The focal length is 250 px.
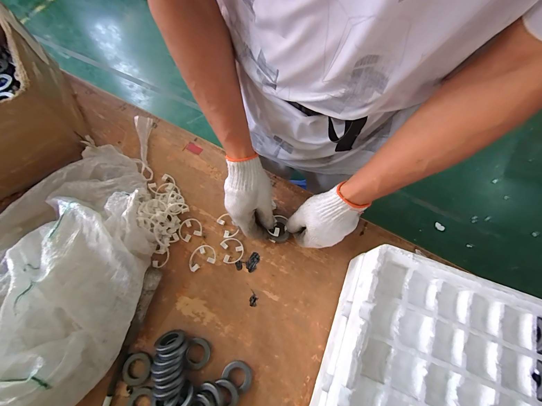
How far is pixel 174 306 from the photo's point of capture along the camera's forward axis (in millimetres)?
430

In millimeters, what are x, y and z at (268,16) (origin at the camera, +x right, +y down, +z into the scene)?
(-3, -190, 254)

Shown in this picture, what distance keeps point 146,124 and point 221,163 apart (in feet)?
0.651

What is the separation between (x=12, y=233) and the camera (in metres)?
0.451

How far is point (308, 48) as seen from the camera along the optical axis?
0.257m

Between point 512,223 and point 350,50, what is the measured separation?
64.20 inches

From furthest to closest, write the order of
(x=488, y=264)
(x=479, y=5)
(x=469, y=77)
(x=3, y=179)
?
(x=488, y=264), (x=3, y=179), (x=469, y=77), (x=479, y=5)

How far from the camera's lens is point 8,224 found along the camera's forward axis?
434 mm

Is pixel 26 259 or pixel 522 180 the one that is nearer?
pixel 26 259

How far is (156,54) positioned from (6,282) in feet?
5.821

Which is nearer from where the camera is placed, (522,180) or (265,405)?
(265,405)

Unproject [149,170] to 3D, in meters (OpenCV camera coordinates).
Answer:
(-0.251, -0.067, 0.515)

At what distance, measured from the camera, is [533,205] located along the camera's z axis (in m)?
1.357

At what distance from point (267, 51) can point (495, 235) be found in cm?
154.0

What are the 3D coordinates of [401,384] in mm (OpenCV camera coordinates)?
(170, 237, 325)

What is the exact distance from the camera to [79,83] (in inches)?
23.33

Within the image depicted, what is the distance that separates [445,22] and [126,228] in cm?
42.6

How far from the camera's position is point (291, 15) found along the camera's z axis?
0.781ft

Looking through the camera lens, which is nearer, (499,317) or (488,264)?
(499,317)

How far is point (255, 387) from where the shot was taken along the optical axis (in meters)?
0.387

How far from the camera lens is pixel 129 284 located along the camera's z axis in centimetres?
36.8

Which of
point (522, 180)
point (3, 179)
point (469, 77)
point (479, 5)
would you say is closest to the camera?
point (479, 5)

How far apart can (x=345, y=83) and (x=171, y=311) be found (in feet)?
1.426
